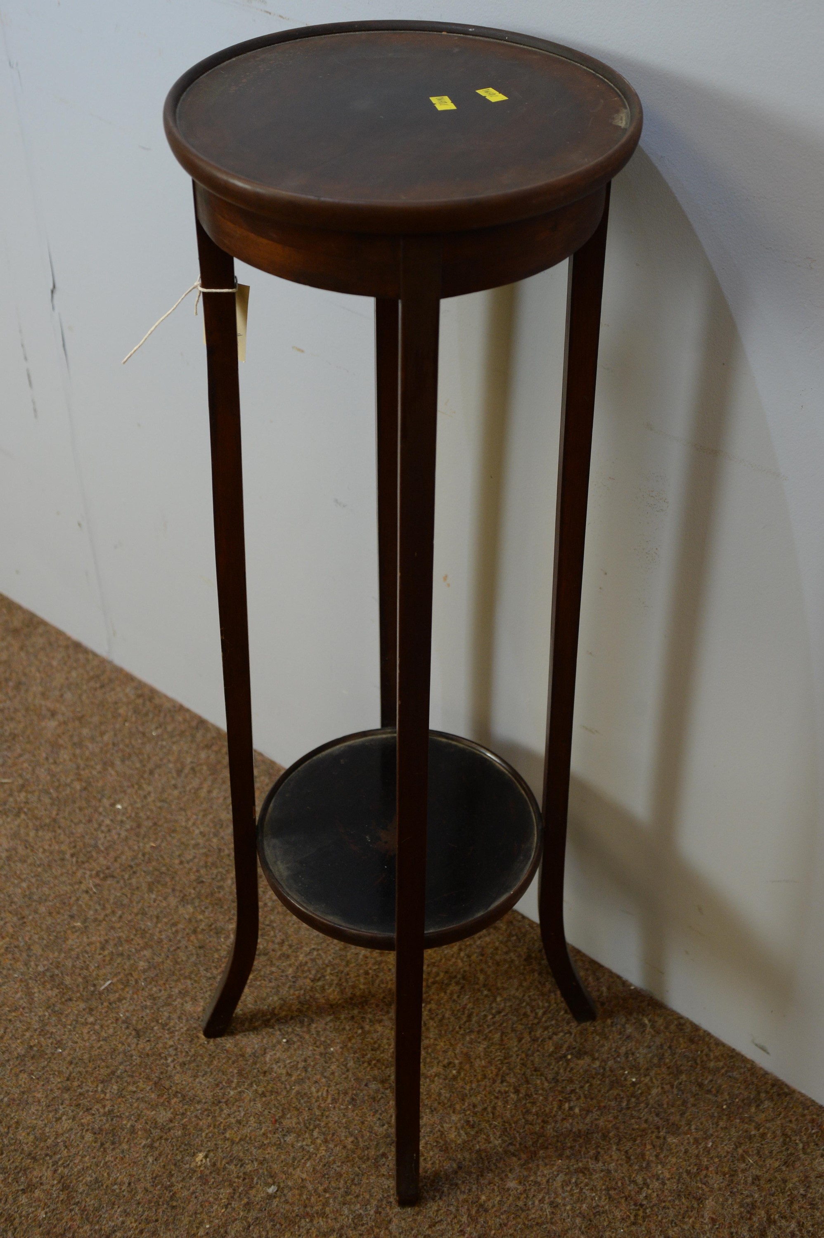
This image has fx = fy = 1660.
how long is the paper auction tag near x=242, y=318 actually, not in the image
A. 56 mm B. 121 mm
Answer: A
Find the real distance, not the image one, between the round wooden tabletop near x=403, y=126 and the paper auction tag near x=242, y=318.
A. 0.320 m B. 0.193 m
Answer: B
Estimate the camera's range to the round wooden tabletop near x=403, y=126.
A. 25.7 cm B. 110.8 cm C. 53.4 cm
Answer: B
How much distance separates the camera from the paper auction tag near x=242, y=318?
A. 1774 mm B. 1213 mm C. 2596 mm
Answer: B
